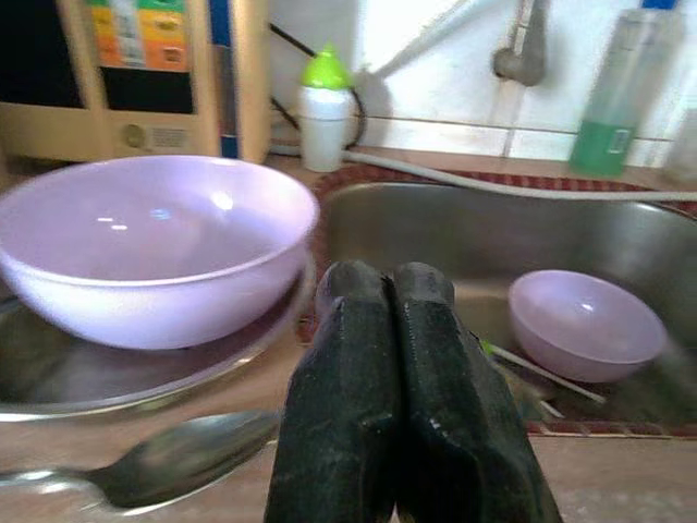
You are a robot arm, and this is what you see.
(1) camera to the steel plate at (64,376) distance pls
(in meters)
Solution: Roughly 0.196 m.
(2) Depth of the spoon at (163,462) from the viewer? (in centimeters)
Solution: Roughly 15.7 cm.
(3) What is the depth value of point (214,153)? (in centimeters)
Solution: Roughly 37.1 cm.
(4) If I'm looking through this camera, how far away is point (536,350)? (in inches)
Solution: Roughly 16.7 in.
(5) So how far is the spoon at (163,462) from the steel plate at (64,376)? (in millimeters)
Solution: Roughly 76 mm.
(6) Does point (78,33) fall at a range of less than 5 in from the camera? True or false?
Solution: False.
